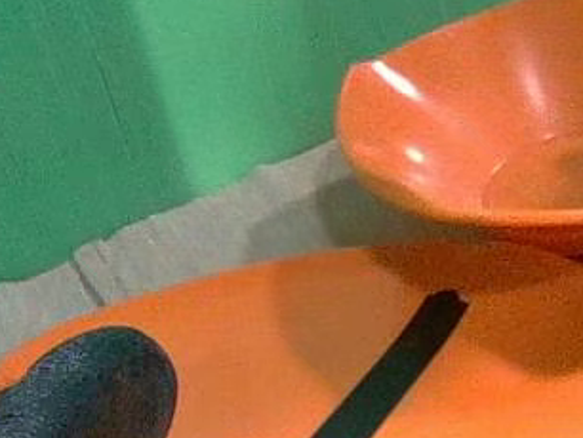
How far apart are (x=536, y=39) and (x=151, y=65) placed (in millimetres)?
186

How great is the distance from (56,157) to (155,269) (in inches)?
2.80

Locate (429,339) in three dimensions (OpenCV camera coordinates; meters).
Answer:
(0.046, 0.040, 0.255)

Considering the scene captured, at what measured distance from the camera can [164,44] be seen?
15.16 inches

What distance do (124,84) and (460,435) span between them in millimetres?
242

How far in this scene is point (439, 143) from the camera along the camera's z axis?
365mm

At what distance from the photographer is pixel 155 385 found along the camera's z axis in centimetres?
9.8

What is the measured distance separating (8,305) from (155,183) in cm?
9.3

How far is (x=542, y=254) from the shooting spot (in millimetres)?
259

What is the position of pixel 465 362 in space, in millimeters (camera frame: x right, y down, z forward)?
(55, 46, 242)

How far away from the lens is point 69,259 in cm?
40.2

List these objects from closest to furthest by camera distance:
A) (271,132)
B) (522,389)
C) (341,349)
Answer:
(522,389), (341,349), (271,132)

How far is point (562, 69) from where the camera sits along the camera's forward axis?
1.232 feet

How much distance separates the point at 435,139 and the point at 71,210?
18.0 cm

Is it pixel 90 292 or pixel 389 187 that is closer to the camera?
pixel 389 187

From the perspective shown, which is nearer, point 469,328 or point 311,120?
point 469,328

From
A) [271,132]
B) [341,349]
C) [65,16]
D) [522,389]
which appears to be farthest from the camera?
[271,132]

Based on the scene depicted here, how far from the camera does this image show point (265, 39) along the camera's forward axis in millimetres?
406

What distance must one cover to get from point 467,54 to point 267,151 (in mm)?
117

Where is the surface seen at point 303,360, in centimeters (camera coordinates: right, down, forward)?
(0.4, 5.0, 27.0)

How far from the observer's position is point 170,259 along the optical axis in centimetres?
37.6

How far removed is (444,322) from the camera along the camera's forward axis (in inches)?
10.17

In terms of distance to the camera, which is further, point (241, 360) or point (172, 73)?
point (172, 73)
